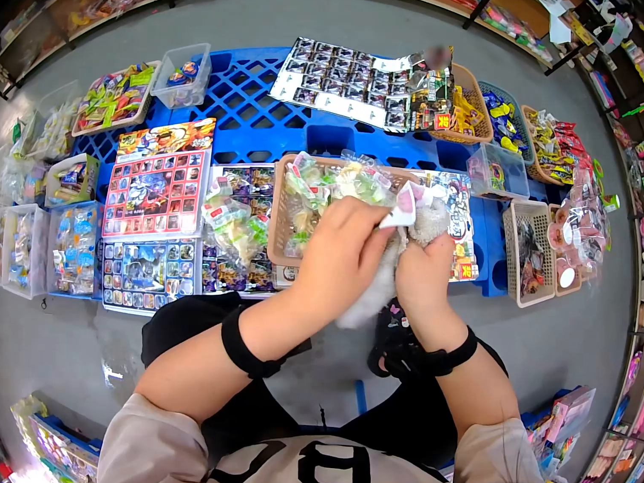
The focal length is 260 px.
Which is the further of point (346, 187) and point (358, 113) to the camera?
point (358, 113)

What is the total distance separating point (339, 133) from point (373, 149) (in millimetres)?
109

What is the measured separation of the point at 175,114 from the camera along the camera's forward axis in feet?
2.088

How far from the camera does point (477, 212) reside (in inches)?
27.66

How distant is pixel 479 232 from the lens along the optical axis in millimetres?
700

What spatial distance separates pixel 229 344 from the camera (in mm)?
220

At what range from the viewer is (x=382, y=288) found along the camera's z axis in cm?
25.3

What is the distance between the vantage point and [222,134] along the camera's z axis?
655mm

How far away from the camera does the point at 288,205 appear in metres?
0.619

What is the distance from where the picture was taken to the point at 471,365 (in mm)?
228

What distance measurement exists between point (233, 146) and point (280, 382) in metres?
0.693

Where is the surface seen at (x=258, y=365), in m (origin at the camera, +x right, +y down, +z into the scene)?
(-0.062, 0.119, 0.228)

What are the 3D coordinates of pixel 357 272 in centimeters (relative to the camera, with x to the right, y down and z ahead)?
(2.9, 2.6, 21.8)

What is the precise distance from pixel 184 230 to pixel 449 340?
596 mm

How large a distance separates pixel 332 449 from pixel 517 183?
3.167 ft

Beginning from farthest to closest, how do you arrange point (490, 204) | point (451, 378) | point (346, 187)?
point (490, 204) → point (346, 187) → point (451, 378)

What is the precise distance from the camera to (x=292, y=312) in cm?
23.2

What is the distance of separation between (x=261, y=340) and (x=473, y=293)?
0.822m

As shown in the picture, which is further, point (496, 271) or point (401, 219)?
point (496, 271)

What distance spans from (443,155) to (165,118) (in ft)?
3.012

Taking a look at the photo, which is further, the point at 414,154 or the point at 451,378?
the point at 414,154

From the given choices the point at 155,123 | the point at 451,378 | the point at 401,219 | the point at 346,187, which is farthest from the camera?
the point at 155,123

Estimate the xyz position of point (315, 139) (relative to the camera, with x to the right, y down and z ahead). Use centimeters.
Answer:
(-2.0, -30.7, 74.6)
